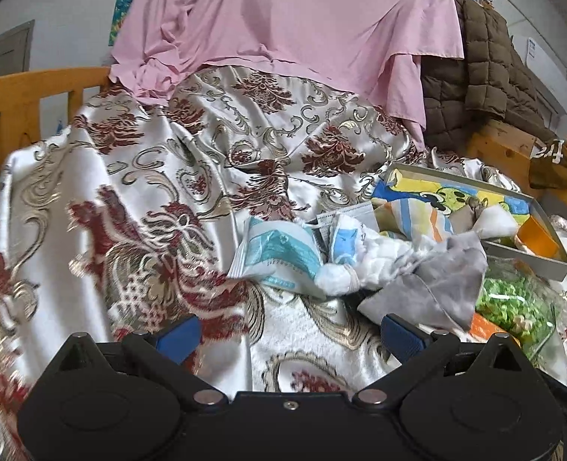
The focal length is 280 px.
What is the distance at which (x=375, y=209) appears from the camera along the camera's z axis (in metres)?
0.356

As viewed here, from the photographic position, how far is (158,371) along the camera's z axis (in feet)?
0.214

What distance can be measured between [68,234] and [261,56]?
2.724 feet

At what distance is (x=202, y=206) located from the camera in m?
0.276

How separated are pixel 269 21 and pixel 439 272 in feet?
3.223

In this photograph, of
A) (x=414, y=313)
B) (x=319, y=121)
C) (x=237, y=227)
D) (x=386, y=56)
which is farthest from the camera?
(x=386, y=56)

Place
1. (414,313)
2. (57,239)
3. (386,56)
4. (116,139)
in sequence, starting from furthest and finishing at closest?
(386,56) → (116,139) → (414,313) → (57,239)

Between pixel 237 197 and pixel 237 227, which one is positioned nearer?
pixel 237 227

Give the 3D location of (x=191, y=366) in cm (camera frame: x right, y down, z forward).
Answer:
(-5.2, 7.5, 13.7)

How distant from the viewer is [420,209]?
0.312 metres

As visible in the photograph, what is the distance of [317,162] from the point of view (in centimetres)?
55.0

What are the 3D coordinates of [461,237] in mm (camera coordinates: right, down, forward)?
(139, 3, 188)

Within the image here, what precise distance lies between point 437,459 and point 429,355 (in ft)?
0.151

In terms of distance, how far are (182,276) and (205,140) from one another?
349mm

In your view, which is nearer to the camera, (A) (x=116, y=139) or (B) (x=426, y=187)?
(A) (x=116, y=139)

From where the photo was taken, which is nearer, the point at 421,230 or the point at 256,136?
the point at 421,230

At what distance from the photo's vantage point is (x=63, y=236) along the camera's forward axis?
12.6 centimetres

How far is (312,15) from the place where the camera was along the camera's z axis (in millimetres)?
814

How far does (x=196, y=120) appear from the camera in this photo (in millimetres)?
487

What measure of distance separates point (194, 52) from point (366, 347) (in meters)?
0.983

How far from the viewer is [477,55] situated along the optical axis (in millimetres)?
584

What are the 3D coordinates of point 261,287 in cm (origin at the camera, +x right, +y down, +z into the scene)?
(-1.8, 4.6, 22.4)

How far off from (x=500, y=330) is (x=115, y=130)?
0.555 m
